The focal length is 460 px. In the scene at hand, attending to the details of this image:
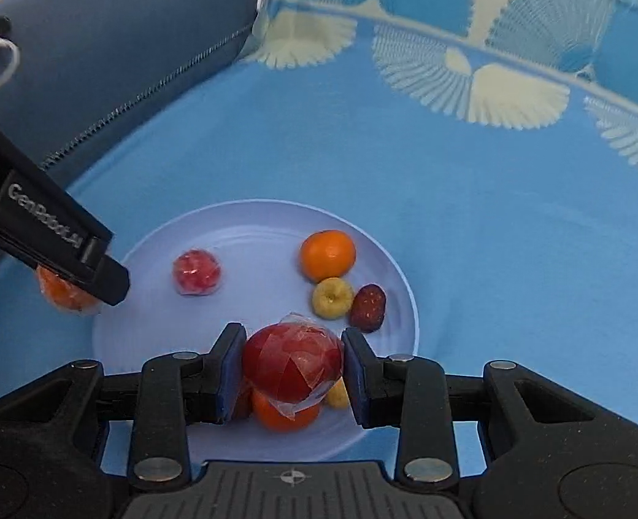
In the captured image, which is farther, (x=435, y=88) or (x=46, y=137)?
(x=435, y=88)

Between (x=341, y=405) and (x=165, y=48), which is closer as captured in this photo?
(x=341, y=405)

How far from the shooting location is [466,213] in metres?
0.375

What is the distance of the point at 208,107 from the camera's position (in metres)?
0.457

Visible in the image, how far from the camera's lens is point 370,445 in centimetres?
24.1

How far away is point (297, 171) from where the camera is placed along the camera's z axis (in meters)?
0.404

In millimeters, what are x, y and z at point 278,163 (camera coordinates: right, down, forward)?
(-37, -87, 410)

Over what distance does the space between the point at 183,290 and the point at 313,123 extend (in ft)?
0.790

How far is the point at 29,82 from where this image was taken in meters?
0.289

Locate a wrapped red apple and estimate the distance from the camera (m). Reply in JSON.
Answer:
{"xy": [293, 359], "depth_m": 0.119}

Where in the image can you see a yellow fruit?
(339,393)

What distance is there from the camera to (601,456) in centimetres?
5.6

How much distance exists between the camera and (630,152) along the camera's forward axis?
0.443m

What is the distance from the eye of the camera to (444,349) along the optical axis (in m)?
0.288

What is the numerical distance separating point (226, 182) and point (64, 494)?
357mm

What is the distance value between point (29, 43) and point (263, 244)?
0.258m

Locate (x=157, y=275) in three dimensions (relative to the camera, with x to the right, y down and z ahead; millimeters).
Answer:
(-112, 12, 306)

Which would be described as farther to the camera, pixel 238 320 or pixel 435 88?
pixel 435 88

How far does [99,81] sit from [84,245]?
30.2 centimetres
